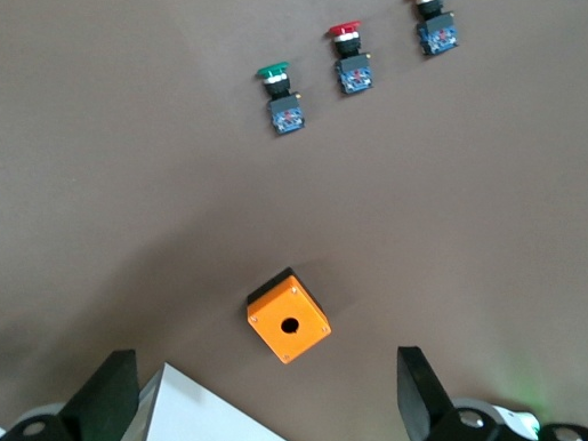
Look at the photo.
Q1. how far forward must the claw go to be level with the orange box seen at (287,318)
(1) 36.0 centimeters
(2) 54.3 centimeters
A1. 1

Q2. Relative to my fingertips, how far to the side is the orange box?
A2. Right by 0.3 centimeters

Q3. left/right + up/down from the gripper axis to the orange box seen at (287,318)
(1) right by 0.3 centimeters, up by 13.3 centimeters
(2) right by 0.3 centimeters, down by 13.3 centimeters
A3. 2

